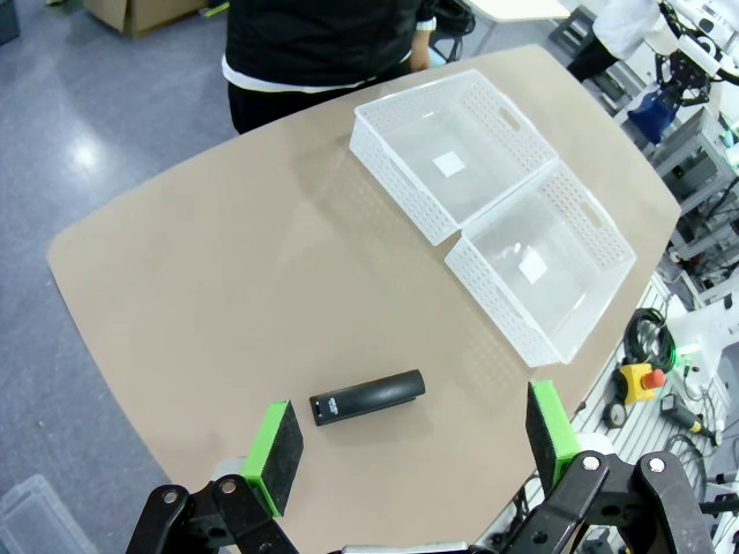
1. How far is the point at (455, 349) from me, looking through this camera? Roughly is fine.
52 centimetres
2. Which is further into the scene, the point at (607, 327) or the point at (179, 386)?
the point at (607, 327)
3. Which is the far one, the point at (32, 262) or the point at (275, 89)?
the point at (32, 262)
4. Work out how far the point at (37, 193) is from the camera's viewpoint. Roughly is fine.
124 centimetres
